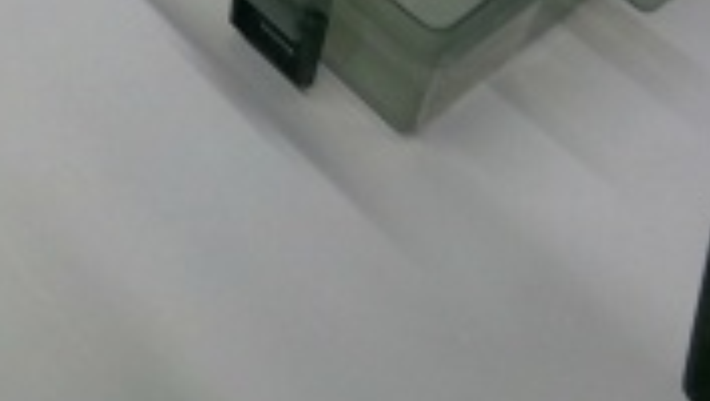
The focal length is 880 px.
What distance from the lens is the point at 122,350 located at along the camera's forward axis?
0.586 feet

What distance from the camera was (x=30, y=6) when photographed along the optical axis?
0.709 feet

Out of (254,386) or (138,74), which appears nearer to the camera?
(254,386)

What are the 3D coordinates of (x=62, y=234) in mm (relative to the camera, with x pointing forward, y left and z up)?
(189, 66, -8)

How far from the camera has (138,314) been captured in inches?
7.19

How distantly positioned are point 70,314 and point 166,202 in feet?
0.11

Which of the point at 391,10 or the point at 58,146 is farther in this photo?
the point at 58,146

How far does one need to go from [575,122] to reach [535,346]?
5.8cm

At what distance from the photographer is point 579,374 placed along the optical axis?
7.45 inches

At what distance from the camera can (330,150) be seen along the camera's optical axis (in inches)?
8.14

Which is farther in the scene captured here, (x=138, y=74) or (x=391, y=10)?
(x=138, y=74)

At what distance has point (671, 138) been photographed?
0.22 metres

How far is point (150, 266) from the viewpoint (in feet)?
0.62

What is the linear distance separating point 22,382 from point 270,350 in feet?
0.17

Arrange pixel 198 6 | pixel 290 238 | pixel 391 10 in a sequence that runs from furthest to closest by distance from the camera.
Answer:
1. pixel 198 6
2. pixel 290 238
3. pixel 391 10

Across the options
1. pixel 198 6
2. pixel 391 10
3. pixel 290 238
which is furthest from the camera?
pixel 198 6

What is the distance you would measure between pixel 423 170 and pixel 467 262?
0.02 metres

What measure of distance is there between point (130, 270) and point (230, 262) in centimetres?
2.2

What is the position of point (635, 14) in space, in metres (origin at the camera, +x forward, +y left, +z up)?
(0.234, -0.069, 0.047)

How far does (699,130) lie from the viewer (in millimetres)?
220

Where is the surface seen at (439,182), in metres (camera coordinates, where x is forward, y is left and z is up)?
(0.206, -0.018, 0.004)

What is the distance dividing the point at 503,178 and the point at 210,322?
0.246 feet

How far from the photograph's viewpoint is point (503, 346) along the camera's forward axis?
0.19m
